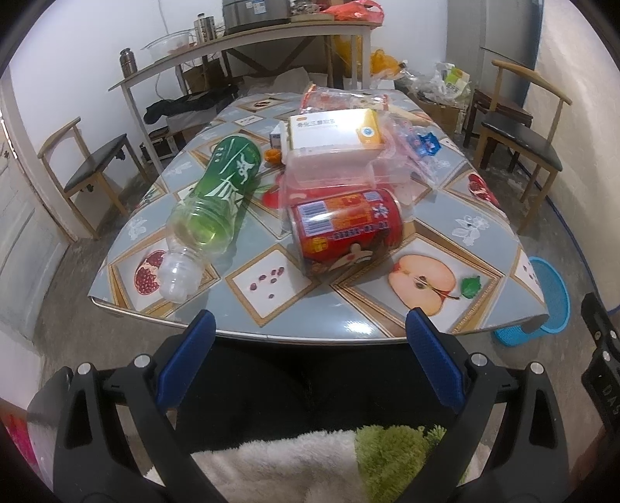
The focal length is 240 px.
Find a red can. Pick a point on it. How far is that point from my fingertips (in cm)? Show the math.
Where the fingertips would meet: pixel (311, 308), depth ≈ 13.1 cm
Red can: pixel (343, 231), depth ≈ 17.9 cm
Forward = object depth − fingertip depth = 17.9 − 13.1 = 4.8 cm
Right of the fingertips ≈ 2.4 cm
Down from the fingertips ≈ -4.6 cm
Total distance = √(forward² + right² + down²) = √(4.8² + 2.4² + (-4.6)²) = 7.1 cm
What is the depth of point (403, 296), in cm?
19.9
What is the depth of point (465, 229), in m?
0.240
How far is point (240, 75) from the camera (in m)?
1.546
